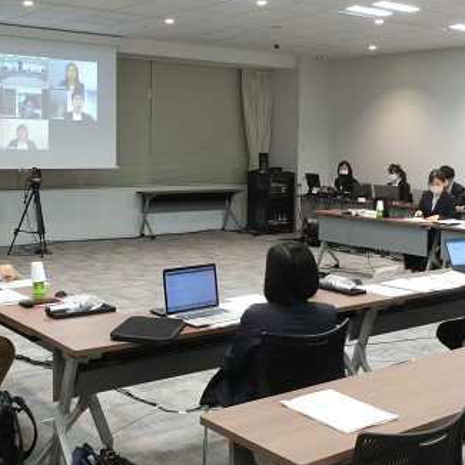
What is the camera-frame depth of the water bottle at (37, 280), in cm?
405.4
